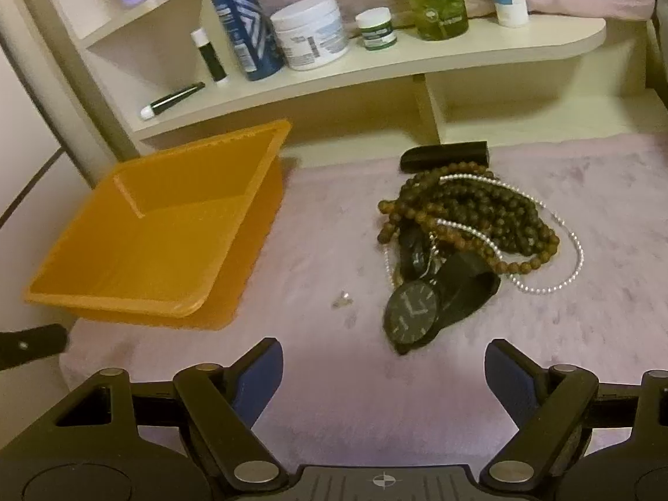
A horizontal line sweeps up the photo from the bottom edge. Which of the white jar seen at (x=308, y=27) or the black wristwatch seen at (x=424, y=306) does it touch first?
The black wristwatch.

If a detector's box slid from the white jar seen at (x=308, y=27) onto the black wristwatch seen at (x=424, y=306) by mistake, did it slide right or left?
Right.

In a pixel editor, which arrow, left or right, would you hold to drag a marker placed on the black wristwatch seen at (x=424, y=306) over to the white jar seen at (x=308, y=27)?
Left.

